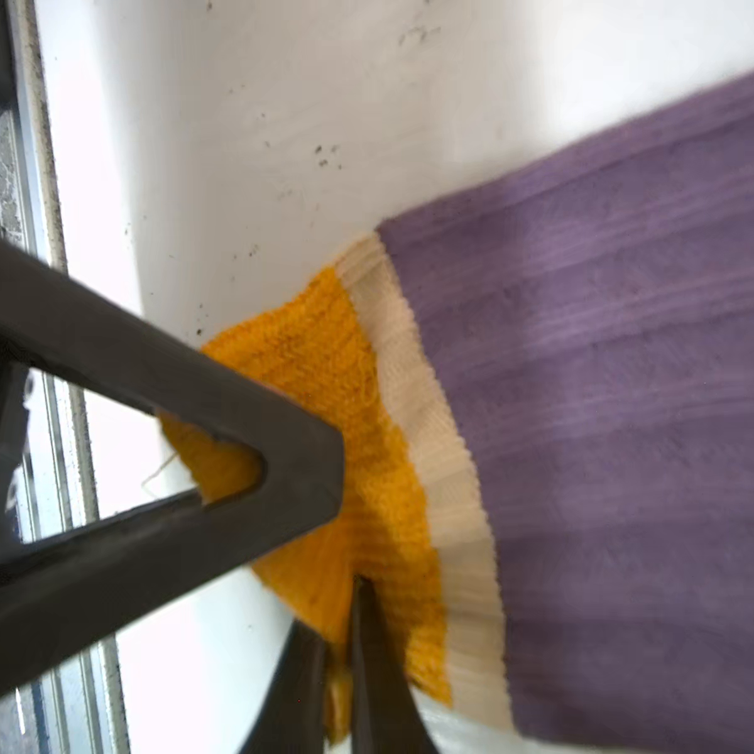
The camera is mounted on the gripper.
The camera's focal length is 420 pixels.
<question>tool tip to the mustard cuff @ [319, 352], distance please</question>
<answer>approximately 5.3 centimetres</answer>
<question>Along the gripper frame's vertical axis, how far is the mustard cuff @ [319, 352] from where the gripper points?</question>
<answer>up by 4.9 centimetres</answer>
